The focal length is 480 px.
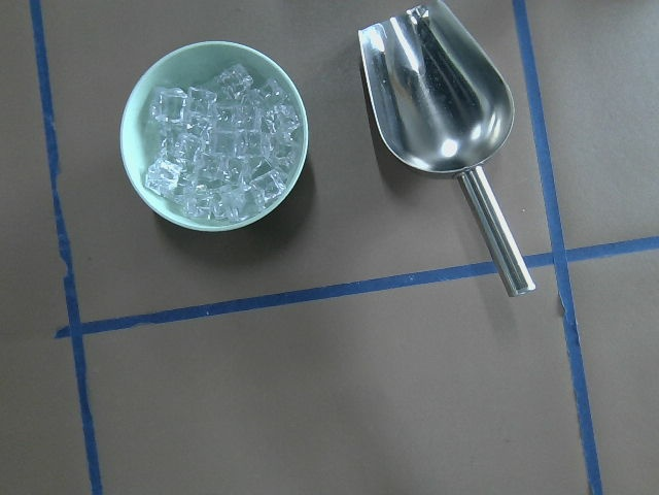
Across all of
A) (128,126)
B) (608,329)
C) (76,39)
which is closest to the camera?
(128,126)

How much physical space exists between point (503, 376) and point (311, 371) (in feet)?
0.504

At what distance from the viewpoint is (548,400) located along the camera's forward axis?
378 mm

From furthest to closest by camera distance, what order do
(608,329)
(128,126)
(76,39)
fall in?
(76,39)
(608,329)
(128,126)

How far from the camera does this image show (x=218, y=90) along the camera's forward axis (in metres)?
0.362

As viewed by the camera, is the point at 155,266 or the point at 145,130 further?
the point at 155,266

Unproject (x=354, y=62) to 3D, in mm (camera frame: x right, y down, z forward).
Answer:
(20, -151, 391)

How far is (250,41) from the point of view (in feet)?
1.298

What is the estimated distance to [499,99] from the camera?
0.347m

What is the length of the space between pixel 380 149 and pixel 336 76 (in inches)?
2.75

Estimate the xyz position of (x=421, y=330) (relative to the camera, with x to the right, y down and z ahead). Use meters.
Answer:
(0.073, 0.068, 0.384)

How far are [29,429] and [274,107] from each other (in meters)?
0.336

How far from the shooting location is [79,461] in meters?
0.397

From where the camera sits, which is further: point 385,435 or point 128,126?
point 385,435

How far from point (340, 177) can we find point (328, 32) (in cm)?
12.0

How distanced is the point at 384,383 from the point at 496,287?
0.119 meters

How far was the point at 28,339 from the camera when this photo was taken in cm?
40.1

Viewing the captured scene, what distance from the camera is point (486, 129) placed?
354mm

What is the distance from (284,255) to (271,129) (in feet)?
0.332

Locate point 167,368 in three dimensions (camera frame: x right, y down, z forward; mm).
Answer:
(-135, 102, 394)

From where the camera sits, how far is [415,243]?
0.386 m

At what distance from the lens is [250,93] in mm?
360
